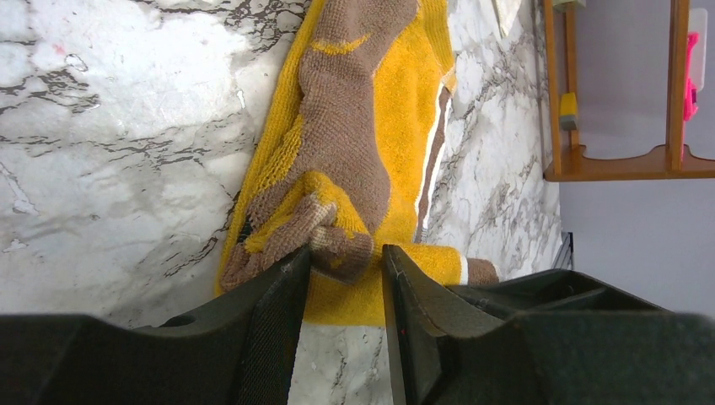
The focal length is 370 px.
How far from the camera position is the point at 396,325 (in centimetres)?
10.3

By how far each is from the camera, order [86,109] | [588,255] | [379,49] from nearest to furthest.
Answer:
[86,109] < [379,49] < [588,255]

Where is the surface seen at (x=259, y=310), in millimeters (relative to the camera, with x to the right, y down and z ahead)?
(-23, 23, 82)

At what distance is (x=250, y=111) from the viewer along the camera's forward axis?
0.472ft

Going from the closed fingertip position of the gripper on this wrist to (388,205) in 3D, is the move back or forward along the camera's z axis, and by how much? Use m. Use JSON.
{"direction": "forward", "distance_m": 0.025}

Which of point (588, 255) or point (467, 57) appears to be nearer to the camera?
point (467, 57)

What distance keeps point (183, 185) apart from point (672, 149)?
1.928ft

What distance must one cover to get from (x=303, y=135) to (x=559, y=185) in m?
0.69

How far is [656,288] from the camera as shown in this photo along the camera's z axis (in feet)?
2.20

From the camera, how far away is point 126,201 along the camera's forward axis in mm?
109

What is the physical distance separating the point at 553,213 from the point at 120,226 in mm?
658

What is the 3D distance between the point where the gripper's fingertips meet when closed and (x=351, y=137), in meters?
0.05

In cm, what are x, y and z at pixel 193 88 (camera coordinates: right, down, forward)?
(-5.8, -4.1, 12.5)

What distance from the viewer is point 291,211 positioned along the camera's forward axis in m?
0.14

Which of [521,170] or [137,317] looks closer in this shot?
[137,317]

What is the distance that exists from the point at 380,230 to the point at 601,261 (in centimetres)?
72.2

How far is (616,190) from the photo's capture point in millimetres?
644

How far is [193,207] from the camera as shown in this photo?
0.13m

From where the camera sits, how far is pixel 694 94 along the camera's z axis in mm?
452

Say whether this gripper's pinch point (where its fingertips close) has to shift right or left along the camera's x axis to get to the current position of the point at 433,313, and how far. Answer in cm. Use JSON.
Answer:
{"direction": "right", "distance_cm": 2.3}

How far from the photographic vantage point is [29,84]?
0.300ft

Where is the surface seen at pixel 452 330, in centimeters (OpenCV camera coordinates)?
(1.7, 2.2, 6.6)

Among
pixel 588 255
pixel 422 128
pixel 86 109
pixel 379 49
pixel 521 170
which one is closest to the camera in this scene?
pixel 86 109

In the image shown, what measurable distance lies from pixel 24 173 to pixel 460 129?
10.99 inches

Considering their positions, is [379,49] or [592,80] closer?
[379,49]

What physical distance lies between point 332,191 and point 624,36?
686mm

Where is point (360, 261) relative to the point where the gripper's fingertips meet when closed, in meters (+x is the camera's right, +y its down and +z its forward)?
(0.007, 0.004, 0.001)
